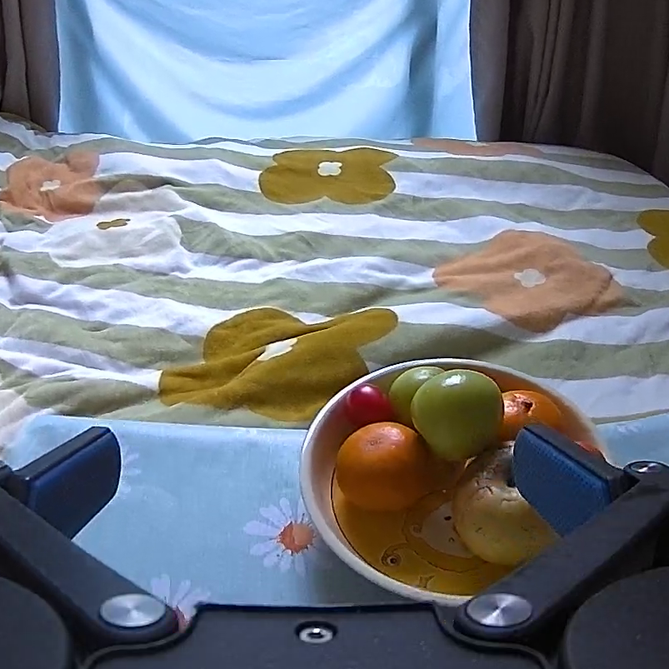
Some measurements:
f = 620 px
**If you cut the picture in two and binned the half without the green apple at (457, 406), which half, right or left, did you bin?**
Left.

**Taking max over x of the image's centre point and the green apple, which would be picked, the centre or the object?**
The object.

